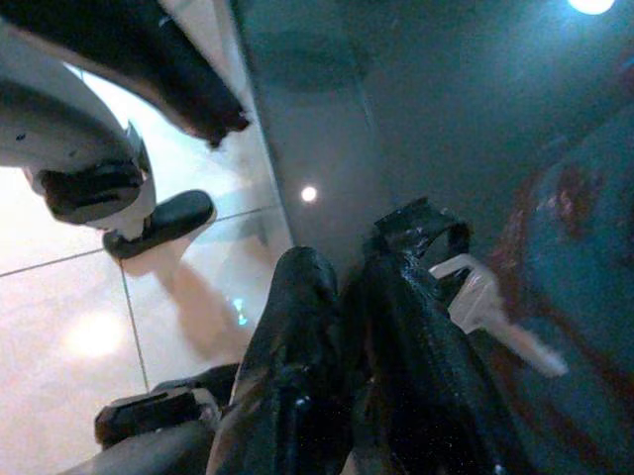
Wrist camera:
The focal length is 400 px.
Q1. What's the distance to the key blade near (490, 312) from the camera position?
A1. 10.3 centimetres

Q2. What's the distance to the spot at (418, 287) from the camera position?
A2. 7.6 centimetres

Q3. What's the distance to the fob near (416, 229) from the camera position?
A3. 10.0 centimetres

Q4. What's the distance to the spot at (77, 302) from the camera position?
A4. 64.6 centimetres

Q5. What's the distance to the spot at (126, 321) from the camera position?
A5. 64.7 centimetres

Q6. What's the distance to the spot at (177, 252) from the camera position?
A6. 67.7 centimetres

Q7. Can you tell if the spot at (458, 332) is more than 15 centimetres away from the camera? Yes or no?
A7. no

